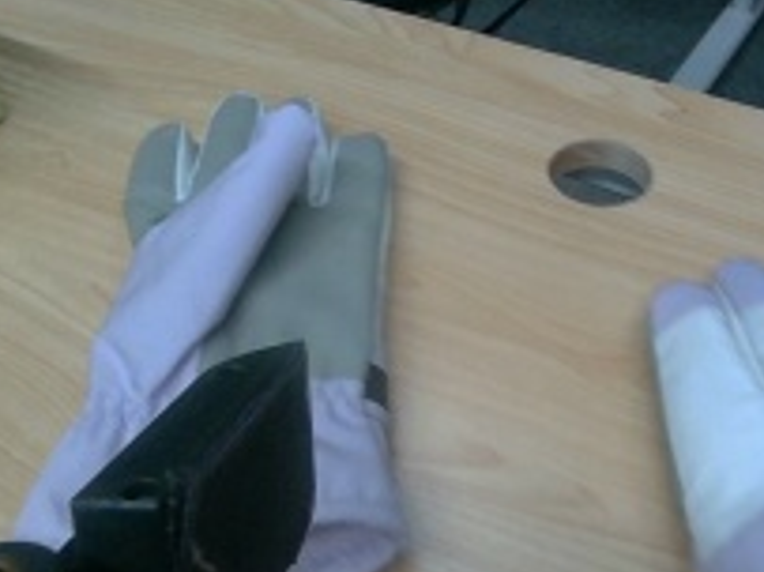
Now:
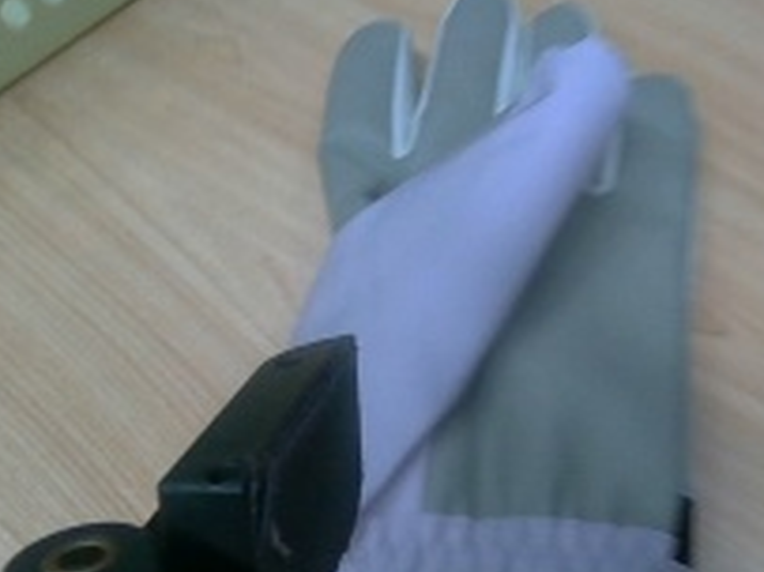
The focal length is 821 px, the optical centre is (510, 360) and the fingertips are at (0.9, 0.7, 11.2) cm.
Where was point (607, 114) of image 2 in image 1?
[296, 143]
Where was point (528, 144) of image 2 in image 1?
[246, 171]
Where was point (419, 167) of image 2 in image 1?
[186, 201]
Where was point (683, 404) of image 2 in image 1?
[375, 320]
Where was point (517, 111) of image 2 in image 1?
[238, 147]
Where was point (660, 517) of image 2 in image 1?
[354, 373]
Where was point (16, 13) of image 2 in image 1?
out of view
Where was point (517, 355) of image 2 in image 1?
[258, 295]
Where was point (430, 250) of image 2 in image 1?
[191, 236]
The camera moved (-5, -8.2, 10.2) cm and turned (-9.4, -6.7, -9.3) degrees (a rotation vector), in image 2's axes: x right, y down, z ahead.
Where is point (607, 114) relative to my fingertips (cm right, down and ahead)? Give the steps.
In image 1: (296, 143)
Lens distortion: small
Without the rotation = (296, 143) rotated by (9.4, 6.7, 9.3) degrees = (436, -28)
Disparity in x = 436 - 607 = -171 px
Pixels from centre = 436 - 510 = -74 px
Depth = (focal length · move right - pixels from centre · move ahead) / disparity = (821 · (-5) - (-74) · 10.2) / (-171) = (-4105 - (-754.8)) / (-171) = -3350.2 / (-171) = 19.6 cm
Right of the camera = (x - centre x) · depth / focal length = (607 - 510) · 19.6 / 821 = 2.3 cm
Down from the camera = (y - centre y) · depth / focal length = (114 - 360) · 19.6 / 821 = -5.9 cm
From the fingertips = (right, down, depth) - fingertips = (2.3, -5.9, 19.6) - (0.9, 0.7, 11.2) = (1.4, -6.6, 8.4) cm
Would the fingertips close on that exact spot? no
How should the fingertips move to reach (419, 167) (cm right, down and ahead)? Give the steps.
In image 1: (186, 201)
Lens distortion: small
Without the rotation = (186, 201) rotated by (9.4, 6.7, 9.3) degrees = (320, 20)
Disparity in y = 20 - 167 = -147 px
Pixels from centre = 20 - 360 = -340 px
Depth = (focal length · move down - pixels from centre · move ahead) / disparity = (821 · (-8.2) - (-340) · 10.2) / (-147) = (-6732.2 - (-3468)) / (-147) = -3264.2 / (-147) = 22.2 cm
Right of the camera = (x - centre x) · depth / focal length = (419 - 510) · 22.2 / 821 = -2.5 cm
Down from the camera = (y - centre y) · depth / focal length = (167 - 360) · 22.2 / 821 = -5.2 cm
From the fingertips = (right, down, depth) - fingertips = (-2.5, -5.2, 22.2) - (0.9, 0.7, 11.2) = (-3.4, -5.9, 11.0) cm
Would the fingertips close on that exact spot? no
